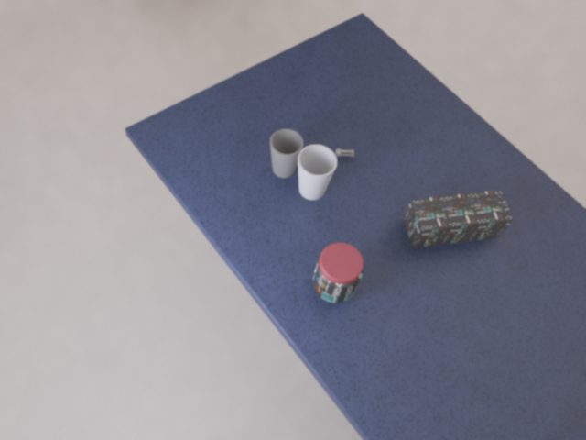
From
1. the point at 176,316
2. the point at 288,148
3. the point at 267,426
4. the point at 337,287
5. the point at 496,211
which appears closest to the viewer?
the point at 337,287

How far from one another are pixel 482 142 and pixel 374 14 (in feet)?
4.96

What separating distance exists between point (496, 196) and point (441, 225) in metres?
0.14

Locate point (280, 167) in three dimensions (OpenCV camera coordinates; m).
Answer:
(-0.026, -0.110, 1.215)

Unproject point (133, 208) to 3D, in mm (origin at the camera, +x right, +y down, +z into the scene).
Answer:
(-559, -40, 2029)

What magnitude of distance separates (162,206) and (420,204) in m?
1.14

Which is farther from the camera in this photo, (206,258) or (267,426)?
(206,258)

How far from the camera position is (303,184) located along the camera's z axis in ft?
3.90

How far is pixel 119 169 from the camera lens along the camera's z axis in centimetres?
210.8

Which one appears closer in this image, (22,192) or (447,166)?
(447,166)

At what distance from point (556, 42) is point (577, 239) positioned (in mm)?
1763

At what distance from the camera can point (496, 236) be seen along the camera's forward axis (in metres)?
1.21

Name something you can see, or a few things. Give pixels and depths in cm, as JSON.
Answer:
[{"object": "box", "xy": [457, 218], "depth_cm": 114.4}]

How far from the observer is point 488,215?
3.785ft

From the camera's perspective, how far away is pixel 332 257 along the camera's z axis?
3.455 feet

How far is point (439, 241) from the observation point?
1183mm

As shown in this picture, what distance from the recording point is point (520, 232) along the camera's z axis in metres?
1.23

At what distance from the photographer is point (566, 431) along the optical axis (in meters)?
1.02
